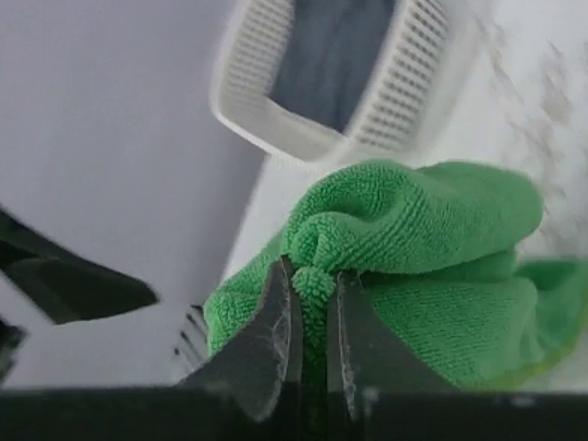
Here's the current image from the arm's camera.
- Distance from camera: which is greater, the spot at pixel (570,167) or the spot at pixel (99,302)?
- the spot at pixel (570,167)
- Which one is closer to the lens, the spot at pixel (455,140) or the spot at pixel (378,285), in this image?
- the spot at pixel (378,285)
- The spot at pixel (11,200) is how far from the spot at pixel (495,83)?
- 59.4 centimeters
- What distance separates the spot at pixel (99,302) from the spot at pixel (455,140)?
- 37.5 centimeters
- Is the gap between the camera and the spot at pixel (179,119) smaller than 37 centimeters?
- no
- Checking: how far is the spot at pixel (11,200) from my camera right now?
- 75.2 centimeters
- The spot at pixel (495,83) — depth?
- 52.4 centimeters
